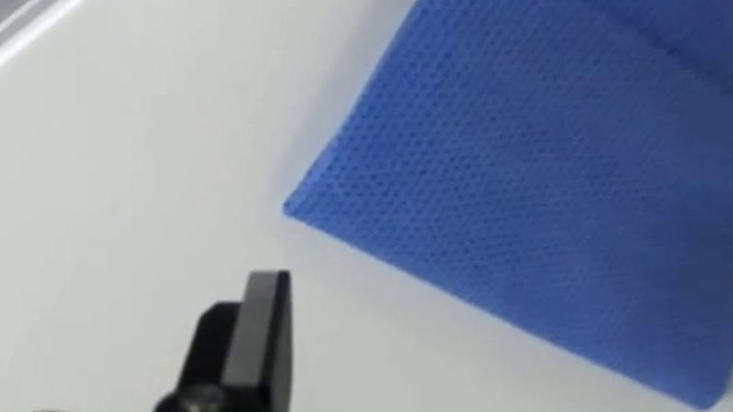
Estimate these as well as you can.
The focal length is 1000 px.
- what depth is the surface at x=261, y=128 at
(in cm)
- 31.3 centimeters.
- Depth check: which is nearer the camera, the surface at x=415, y=143 or the surface at x=616, y=411?
- the surface at x=415, y=143
- What is the Euclidean distance between the surface at x=280, y=284 and the surface at x=602, y=345 (cm)?
- Estimated: 23.2 centimeters.
- What's the range from the camera to the surface at x=721, y=274 (cm)?
- Its depth is about 36.0 centimeters.
- Which object has the greater depth, the surface at x=280, y=284 or the surface at x=483, y=304?
- The surface at x=483, y=304 is further away.
- How far away from the viewer does the surface at x=602, y=345 sit (cm)?
- 36.0 centimeters or so.
- The surface at x=261, y=128 to the surface at x=483, y=304, how far (cm)?
- It comes to 10.0 centimeters.
